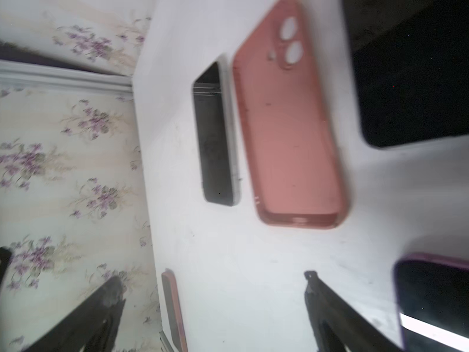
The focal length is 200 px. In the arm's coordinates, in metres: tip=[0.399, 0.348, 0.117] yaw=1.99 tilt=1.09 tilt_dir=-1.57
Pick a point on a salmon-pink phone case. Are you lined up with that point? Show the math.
Salmon-pink phone case: at (299, 191)
Going straight down, the gripper lands at: (321, 243)
Error right in the image ≈ -0.016 m
Error up in the image ≈ 0.032 m
Image right, in the arm's axes = (cos(yaw), sin(yaw)) = (cos(1.99), sin(1.99)) = (-0.407, 0.913)
Image up, in the arm's axes = (-sin(yaw), cos(yaw)) = (-0.913, -0.407)
Move = error right · image right + error up · image up = -0.016 · (-0.407, 0.913) + 0.032 · (-0.913, -0.407) = (-0.023, -0.028) m
Goal = tip + move = (0.399, 0.348) + (-0.023, -0.028) = (0.376, 0.320) m
Length of the move = √((-0.023)² + (-0.028)²) = 0.036 m
Lined up (within 0.02 m)? 0.036 ≥ 0.02, so no
